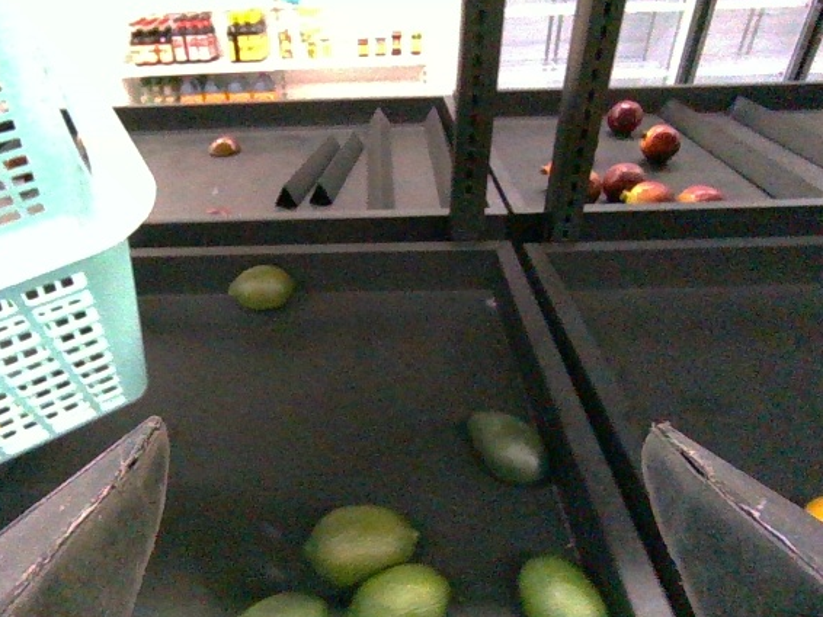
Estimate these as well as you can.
The avocados closer than 30 centimetres to the fingertips?
No

